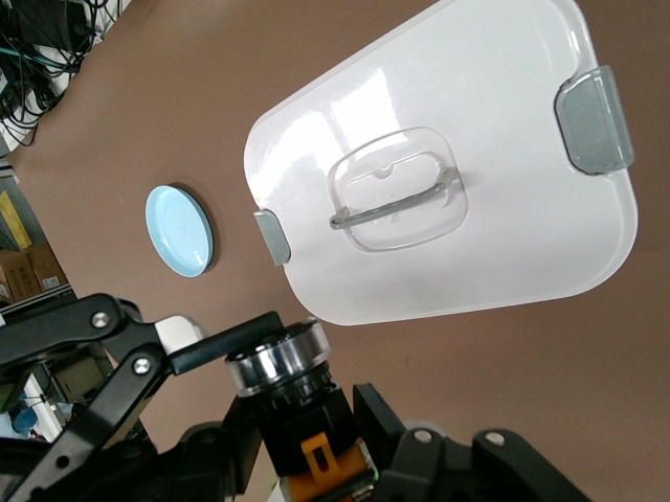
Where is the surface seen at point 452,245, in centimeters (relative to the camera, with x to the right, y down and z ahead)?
(9.9, -0.6, 34.7)

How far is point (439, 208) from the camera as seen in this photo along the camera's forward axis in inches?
13.49

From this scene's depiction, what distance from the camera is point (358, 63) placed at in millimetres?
333

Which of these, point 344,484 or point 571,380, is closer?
point 344,484

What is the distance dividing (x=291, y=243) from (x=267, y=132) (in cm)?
11.9

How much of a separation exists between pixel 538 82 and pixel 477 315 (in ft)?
1.05

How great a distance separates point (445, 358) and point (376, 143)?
34.6cm

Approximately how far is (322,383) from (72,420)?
0.282 ft

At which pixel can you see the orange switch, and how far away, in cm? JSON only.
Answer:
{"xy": [328, 460], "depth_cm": 13.2}

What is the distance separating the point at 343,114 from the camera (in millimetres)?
359

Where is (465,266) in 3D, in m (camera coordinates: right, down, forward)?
(0.110, 0.012, 0.348)

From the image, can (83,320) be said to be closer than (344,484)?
No

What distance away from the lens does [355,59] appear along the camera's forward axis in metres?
0.34

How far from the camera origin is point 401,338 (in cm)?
60.0

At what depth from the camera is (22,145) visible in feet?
3.57

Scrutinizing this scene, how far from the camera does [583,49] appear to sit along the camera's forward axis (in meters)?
0.26

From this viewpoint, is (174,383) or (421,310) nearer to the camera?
(421,310)

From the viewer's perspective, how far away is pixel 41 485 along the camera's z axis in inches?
4.69
